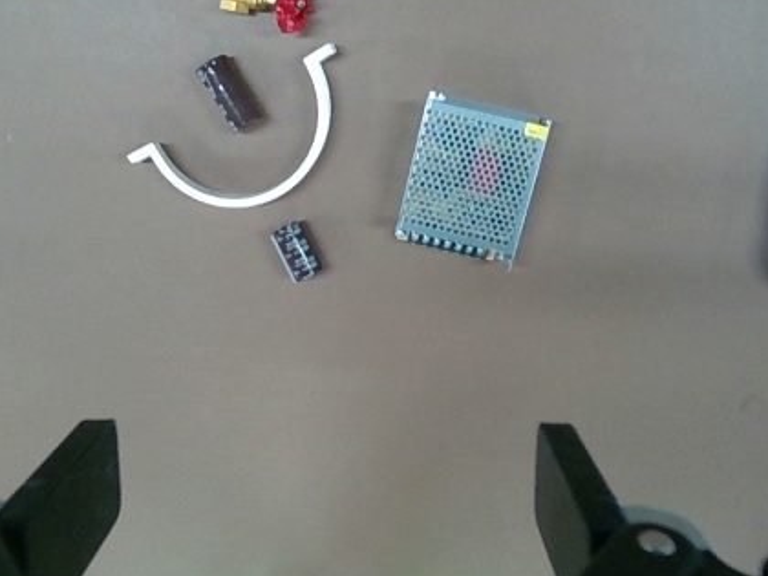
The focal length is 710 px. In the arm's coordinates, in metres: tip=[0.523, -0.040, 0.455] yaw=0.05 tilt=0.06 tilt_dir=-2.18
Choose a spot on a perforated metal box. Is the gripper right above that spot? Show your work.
Perforated metal box: pixel (478, 150)
Going straight down, the gripper lands at: (381, 192)
Error right in the image ≈ 0.080 m
Error up in the image ≈ 0.038 m
Image right, in the arm's axes = (cos(yaw), sin(yaw)) = (cos(0.05), sin(0.05)) = (0.999, 0.050)
Image up, in the arm's axes = (-sin(yaw), cos(yaw)) = (-0.050, 0.999)
Move = error right × image right + error up × image up = 0.080 × (0.999, 0.050) + 0.038 × (-0.050, 0.999) = (0.078, 0.042) m
Goal = tip + move = (0.523, -0.040) + (0.078, 0.042) = (0.601, 0.002) m
Distance to move = √(0.078² + 0.042²) = 0.089 m
Lined up (within 0.02 m)? 0.089 ≥ 0.02, so no
